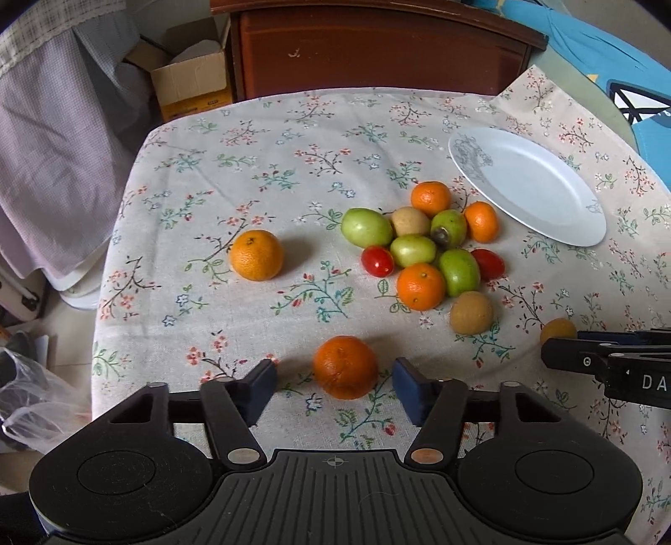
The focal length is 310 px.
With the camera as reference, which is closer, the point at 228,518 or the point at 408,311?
the point at 228,518

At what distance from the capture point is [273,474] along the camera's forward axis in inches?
2.15

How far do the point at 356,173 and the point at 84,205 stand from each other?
45.2 cm

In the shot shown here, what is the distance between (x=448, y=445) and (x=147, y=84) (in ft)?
1.892

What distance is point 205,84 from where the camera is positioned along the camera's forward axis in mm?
394

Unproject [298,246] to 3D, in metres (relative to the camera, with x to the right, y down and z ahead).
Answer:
(-0.027, -0.031, 0.220)

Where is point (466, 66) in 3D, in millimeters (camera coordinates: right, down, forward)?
(195, -336, 352)

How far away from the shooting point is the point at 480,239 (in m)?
0.222

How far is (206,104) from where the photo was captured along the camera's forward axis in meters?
0.438

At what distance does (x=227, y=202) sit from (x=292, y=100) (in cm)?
20.1

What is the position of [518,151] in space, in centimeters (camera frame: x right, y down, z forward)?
(23.2, -17.7, 32.3)

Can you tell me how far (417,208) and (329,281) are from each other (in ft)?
0.281

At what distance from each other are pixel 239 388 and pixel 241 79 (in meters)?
0.381

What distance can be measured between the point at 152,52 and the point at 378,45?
465 mm

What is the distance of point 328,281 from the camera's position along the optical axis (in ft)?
0.666

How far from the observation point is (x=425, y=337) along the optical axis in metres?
0.184

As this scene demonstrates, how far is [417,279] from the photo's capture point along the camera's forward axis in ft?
0.593

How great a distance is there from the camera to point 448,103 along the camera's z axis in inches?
15.38

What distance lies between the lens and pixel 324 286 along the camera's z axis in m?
0.200

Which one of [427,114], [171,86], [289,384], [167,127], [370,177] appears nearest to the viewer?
[289,384]

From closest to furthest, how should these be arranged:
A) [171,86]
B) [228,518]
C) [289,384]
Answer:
[228,518], [289,384], [171,86]

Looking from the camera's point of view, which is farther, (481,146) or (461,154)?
(481,146)

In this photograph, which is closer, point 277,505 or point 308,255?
point 277,505
